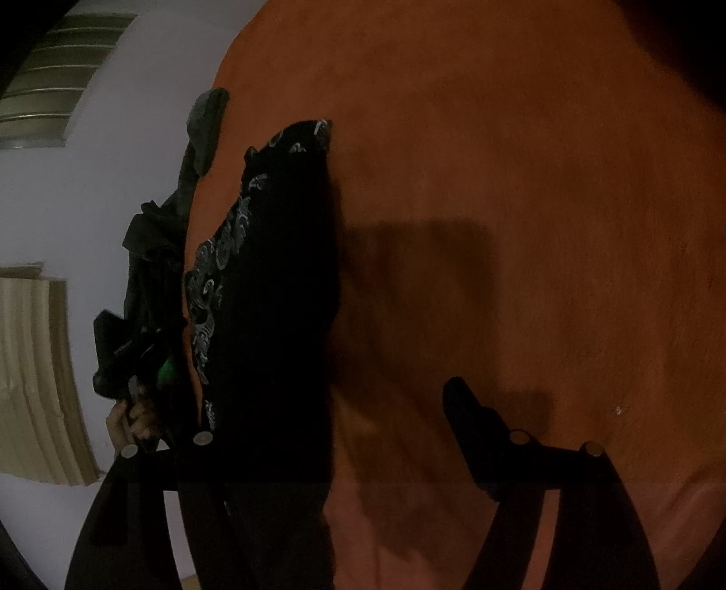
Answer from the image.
Determine the distance from the orange cover @ (499, 182) to the spot at pixel (417, 263). Roughly is fine.
Answer:
~67 mm.
Which is nearest the camera out of the spot at pixel (413, 220) and the orange cover @ (499, 182)?
Answer:
The orange cover @ (499, 182).
how far is the spot at pixel (174, 197) from the spot at pixel (602, 336) in real life
Roughly is fine.
Answer:
~781 mm.
In the actual world, the spot at pixel (520, 135) is how far from the spot at pixel (338, 164)? Roughly is fine.
Answer:
~140 mm.
need distance the spot at pixel (399, 90) to the spot at pixel (413, 220)
Roughly is fine.
Answer:
~109 mm.
Which of the spot at pixel (338, 164) and the spot at pixel (602, 336) is at the front, depth-wise?
Answer:
The spot at pixel (602, 336).
depth check: the spot at pixel (174, 197) vs the spot at pixel (417, 263), which is farther
Answer:
The spot at pixel (174, 197).
